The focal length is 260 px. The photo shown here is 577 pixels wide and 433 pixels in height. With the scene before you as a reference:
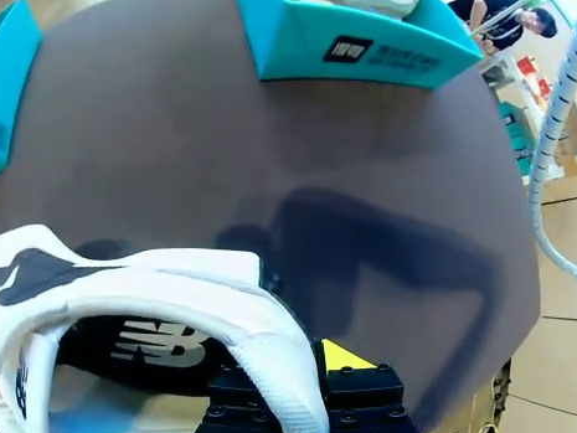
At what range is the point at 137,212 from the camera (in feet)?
0.856

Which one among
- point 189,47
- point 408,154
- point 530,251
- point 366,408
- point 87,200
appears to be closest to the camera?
point 366,408

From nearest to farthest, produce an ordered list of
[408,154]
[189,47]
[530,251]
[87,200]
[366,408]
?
[366,408] < [87,200] < [189,47] < [408,154] < [530,251]

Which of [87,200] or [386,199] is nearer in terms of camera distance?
[87,200]

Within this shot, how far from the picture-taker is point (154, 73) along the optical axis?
290 mm

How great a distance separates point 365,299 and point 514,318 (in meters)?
0.462

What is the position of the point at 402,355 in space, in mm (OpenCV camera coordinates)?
(165, 200, 314)

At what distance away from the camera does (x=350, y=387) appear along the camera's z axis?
0.229 feet

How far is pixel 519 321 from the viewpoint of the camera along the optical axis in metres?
0.417

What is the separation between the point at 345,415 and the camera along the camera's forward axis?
62 mm

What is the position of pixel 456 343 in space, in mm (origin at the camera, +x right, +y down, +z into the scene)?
(290, 214, 346)

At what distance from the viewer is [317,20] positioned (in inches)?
8.93

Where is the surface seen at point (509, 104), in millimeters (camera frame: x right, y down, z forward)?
(1285, -728, 1039)

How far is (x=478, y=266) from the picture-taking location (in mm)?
387

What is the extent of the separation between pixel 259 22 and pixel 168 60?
0.451 feet

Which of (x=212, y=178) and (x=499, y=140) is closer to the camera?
(x=212, y=178)

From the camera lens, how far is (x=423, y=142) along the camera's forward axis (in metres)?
0.392

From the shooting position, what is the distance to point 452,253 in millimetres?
370

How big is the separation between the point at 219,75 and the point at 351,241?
287 millimetres

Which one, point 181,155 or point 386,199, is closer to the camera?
point 181,155

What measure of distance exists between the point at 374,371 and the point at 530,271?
28.65 inches

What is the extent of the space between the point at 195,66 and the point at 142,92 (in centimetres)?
8.1

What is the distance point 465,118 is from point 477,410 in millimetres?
2245
